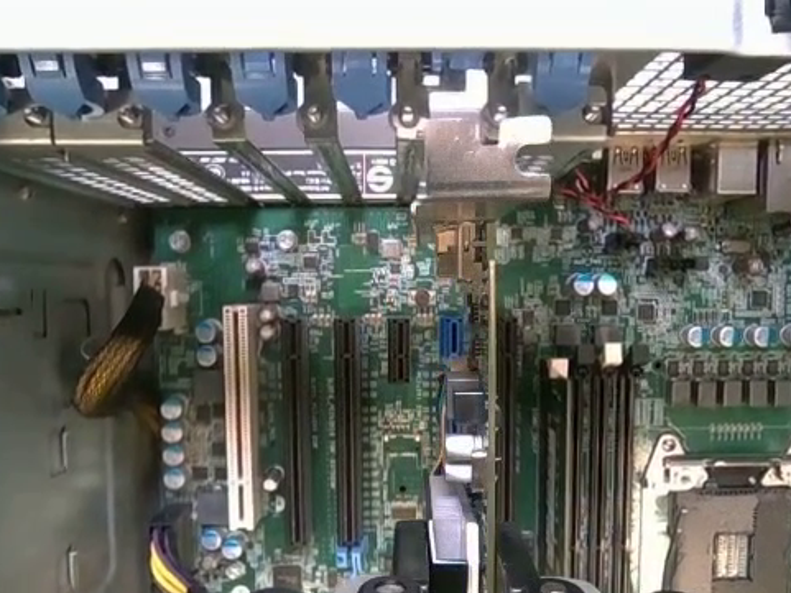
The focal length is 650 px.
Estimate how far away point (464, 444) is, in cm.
14.9
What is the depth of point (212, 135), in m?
0.144
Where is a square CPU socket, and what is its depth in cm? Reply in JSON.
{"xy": [730, 539], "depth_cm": 26.2}
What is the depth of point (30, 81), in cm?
12.7
